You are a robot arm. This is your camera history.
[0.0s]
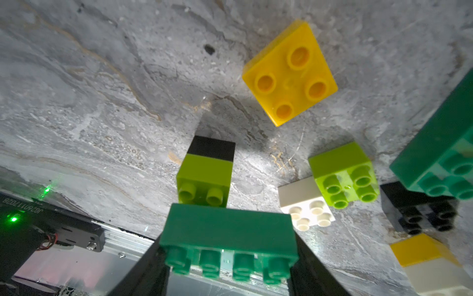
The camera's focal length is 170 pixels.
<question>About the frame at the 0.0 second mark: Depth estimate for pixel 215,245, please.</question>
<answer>6.9 centimeters</answer>
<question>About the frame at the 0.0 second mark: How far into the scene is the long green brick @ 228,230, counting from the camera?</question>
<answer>7.3 centimeters</answer>
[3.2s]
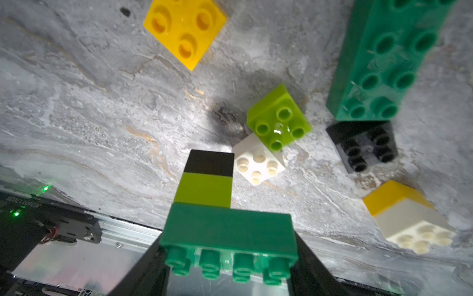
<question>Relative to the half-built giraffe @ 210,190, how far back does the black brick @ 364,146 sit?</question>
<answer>2.1 centimeters</answer>
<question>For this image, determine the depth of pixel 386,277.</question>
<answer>26.3 centimeters</answer>
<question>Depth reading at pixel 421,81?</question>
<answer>10.5 centimeters</answer>
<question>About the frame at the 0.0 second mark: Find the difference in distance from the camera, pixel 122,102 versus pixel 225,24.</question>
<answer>3.1 centimeters</answer>
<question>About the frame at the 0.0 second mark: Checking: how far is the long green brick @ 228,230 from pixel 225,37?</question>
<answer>8.8 centimeters</answer>
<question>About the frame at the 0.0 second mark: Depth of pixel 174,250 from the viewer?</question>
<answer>7.2 centimeters</answer>
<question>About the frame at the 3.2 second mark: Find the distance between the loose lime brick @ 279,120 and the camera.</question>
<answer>10.7 centimeters</answer>
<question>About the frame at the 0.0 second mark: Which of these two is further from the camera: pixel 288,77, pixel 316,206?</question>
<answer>Pixel 316,206</answer>
